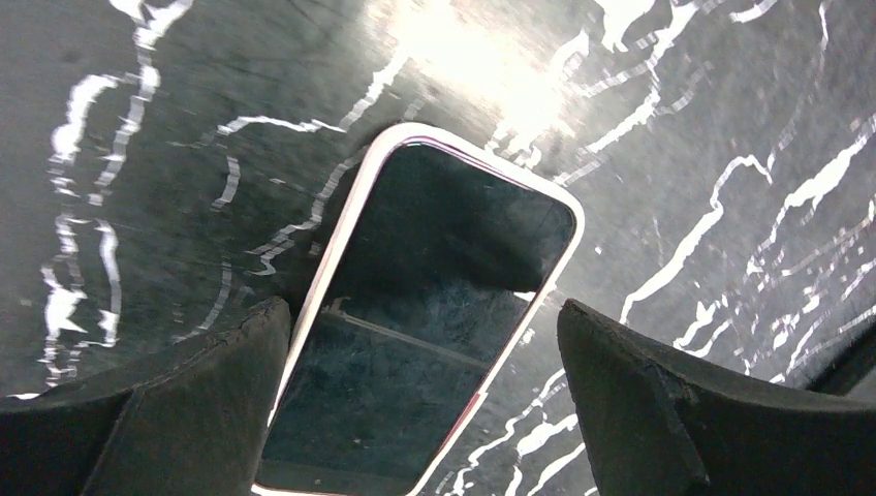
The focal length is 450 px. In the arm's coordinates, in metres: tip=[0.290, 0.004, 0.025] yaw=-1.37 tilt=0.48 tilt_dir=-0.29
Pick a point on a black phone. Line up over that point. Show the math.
Black phone: at (458, 235)
Where the gripper would land: (420, 299)
Error right in the image: about 0.013 m
Error up in the image: about 0.023 m
Image right, in the arm's axes = (cos(yaw), sin(yaw)) = (cos(-1.37), sin(-1.37)) = (0.199, -0.980)
Image up, in the arm's axes = (-sin(yaw), cos(yaw)) = (0.980, 0.199)
Move = error right * image right + error up * image up = 0.013 * (0.199, -0.980) + 0.023 * (0.980, 0.199) = (0.025, -0.008) m
New position = tip + move = (0.290, 0.004) + (0.025, -0.008) = (0.315, -0.004) m
Distance to move = sqrt(0.025^2 + (-0.008)^2) = 0.026 m
Lined up to begin with (within 0.02 m)? 0.026 >= 0.02, so no
